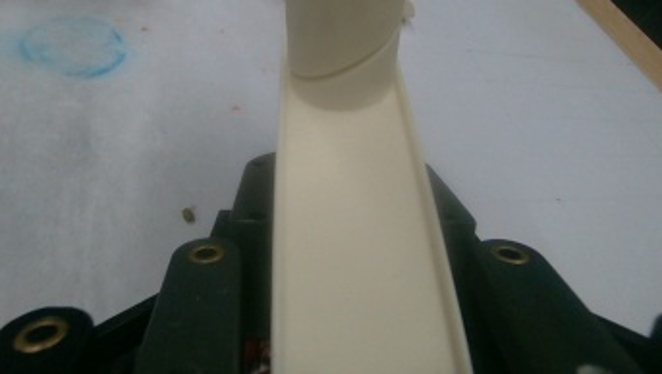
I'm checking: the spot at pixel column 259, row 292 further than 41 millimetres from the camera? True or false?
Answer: True.
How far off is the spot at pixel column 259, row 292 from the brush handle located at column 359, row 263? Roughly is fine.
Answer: About 19 millimetres.
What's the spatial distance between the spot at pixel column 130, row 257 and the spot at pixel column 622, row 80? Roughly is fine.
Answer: About 350 millimetres.
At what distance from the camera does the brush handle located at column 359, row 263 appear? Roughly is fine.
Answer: About 75 millimetres.
